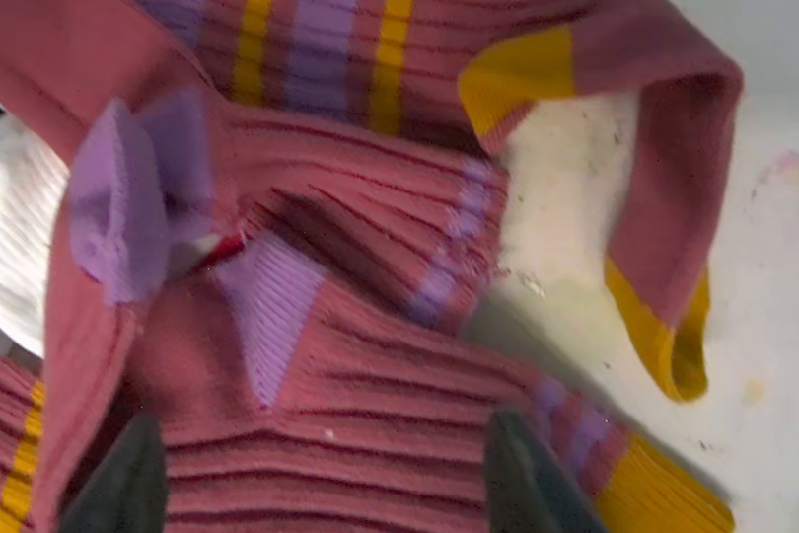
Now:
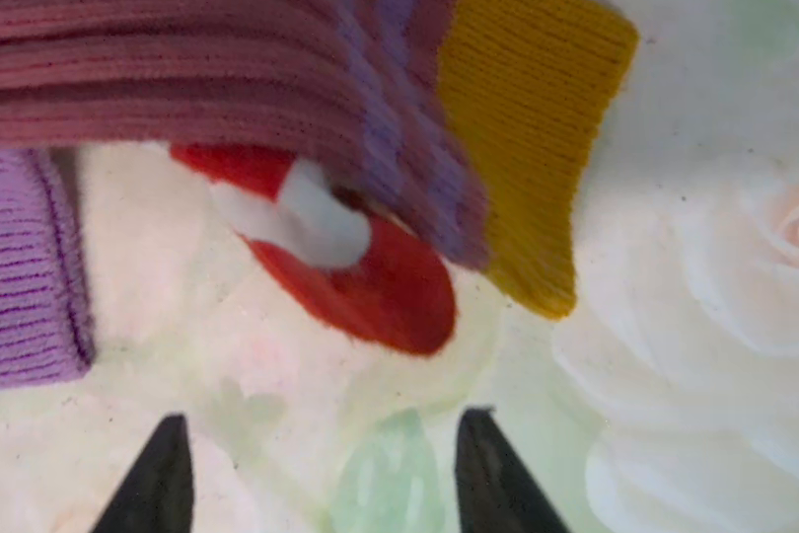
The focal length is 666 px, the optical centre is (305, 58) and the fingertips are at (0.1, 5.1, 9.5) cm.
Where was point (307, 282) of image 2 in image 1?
out of view
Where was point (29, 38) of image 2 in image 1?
[411, 494]
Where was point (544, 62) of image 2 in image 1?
[668, 524]
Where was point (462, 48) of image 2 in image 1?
[613, 499]
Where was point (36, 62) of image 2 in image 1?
[418, 514]
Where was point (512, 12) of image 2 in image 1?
[651, 483]
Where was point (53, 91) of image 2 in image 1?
out of view
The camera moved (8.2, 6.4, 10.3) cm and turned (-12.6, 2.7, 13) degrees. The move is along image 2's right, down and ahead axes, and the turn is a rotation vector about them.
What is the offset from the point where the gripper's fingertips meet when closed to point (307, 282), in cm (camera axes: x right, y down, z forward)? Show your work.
In image 1: out of view, so can't triangulate
Depth by eye: about 10.9 cm
Right of the camera: about 0.0 cm
Down from the camera: about 3.4 cm
Offset = (right, down, depth) - fingertips = (0.0, 3.4, 10.9) - (0.1, 5.1, 9.5) = (-0.1, -1.7, 1.4) cm
Is that point where the fingertips would close? no
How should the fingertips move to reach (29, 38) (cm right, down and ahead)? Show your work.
In image 1: (411, 494)
Lens distortion: small
Without the rotation = (411, 494) rotated by (12.6, -2.7, -13) degrees = (439, 280)
Disparity in x = 439 - 29 = 410 px
Pixels from centre = 439 - 305 = 134 px
Depth = (focal length * move right - pixels from centre * move ahead) / disparity = (666 * 8.2 - 134 * 10.3) / 410 = (5461.2 - 1380.2) / 410 = 4081 / 410 = 10.0 cm
Right of the camera = (x - centre x) * depth / focal length = (29 - 305) * 10.0 / 666 = -4.1 cm
Down from the camera = (y - centre y) * depth / focal length = (38 - 58) * 10.0 / 666 = -0.3 cm
Offset = (right, down, depth) - fingertips = (-4.1, -0.3, 10.0) - (0.1, 5.1, 9.5) = (-4.2, -5.4, 0.5) cm
Is that point where the fingertips would close? no
